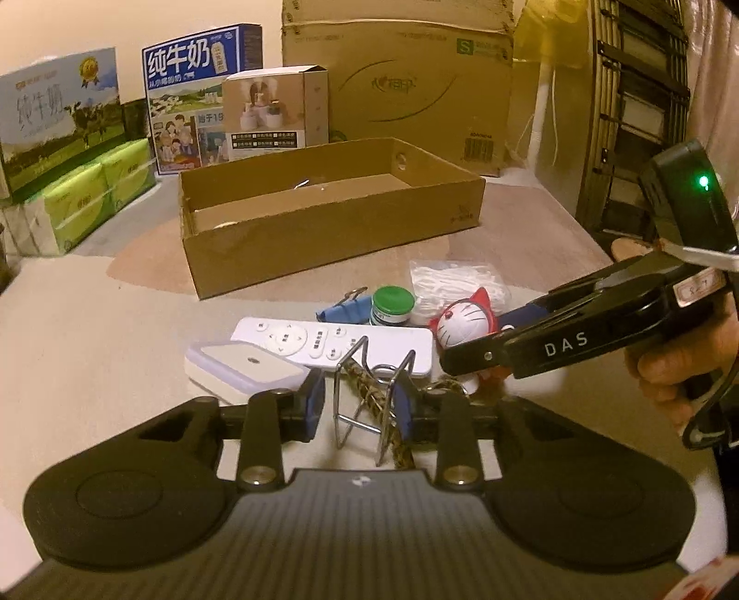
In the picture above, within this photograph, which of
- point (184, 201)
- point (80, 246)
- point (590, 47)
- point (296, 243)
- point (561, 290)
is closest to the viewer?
point (561, 290)

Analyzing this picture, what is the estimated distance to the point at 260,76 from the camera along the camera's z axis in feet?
1.335

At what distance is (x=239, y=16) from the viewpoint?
85.7 cm

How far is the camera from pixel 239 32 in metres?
0.425

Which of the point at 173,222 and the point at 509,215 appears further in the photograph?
the point at 509,215

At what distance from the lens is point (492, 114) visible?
519 millimetres

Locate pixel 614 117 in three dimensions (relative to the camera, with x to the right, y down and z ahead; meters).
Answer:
(0.854, -0.591, 0.808)

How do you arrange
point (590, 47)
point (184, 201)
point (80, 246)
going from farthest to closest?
point (590, 47) > point (80, 246) > point (184, 201)

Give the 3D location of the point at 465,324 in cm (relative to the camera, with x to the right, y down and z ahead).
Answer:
(7.0, 2.1, 22.1)

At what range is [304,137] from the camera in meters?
0.460

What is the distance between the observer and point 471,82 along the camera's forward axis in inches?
19.26

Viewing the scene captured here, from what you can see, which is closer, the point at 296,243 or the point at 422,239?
the point at 296,243

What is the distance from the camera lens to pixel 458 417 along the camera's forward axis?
3.37 inches

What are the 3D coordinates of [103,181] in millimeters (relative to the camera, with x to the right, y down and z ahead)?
(-407, -175, 411)

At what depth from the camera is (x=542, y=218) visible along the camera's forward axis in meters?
0.458

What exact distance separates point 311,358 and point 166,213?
0.376m

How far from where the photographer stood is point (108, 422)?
18.3cm

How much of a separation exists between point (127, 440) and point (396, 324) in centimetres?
20.2

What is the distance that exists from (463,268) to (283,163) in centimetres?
31.1

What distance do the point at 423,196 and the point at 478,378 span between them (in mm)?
203

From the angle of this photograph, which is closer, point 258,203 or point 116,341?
point 116,341

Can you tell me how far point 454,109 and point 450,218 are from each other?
27.5cm

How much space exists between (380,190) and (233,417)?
1.494ft
